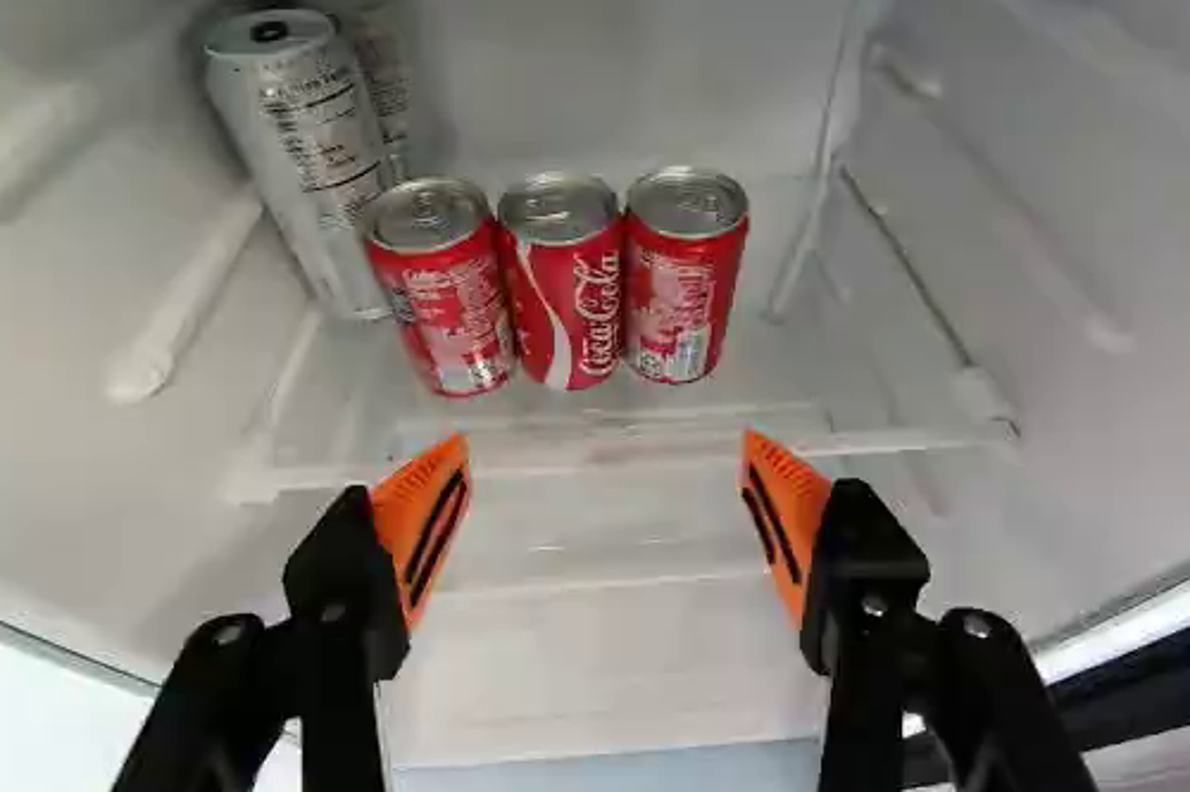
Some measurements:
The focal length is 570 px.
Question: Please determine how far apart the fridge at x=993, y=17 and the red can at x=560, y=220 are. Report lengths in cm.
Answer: approximately 24.8 cm

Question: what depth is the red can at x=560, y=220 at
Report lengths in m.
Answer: approximately 0.250 m

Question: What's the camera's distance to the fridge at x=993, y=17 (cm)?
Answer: approximately 28.5 cm

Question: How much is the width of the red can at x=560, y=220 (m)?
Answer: approximately 0.053 m

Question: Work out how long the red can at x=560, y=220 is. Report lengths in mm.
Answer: approximately 108 mm

